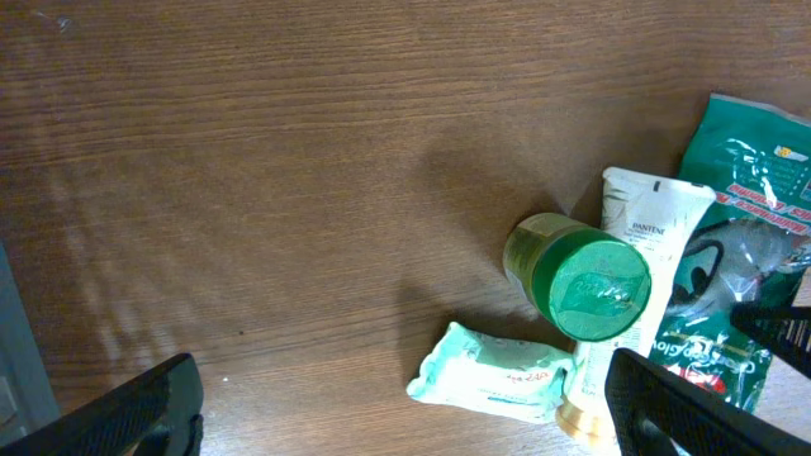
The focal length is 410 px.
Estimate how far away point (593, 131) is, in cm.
30.7
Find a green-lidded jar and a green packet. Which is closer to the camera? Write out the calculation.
Green-lidded jar: pixel (578, 272), depth: about 24.0 cm
Green packet: pixel (494, 375), depth: about 30.1 cm
Depths: 24.0 < 30.1
Answer: green-lidded jar
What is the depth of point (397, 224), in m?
0.308
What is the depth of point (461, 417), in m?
0.352
